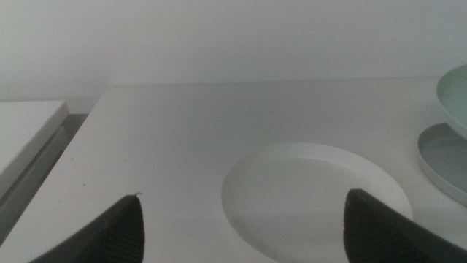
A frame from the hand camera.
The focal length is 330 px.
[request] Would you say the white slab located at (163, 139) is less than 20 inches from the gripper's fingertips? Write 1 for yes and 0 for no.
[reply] 1
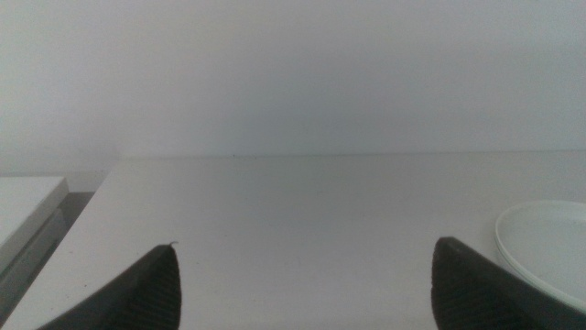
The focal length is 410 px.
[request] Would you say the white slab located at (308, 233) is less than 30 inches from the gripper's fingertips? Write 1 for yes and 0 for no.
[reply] 1
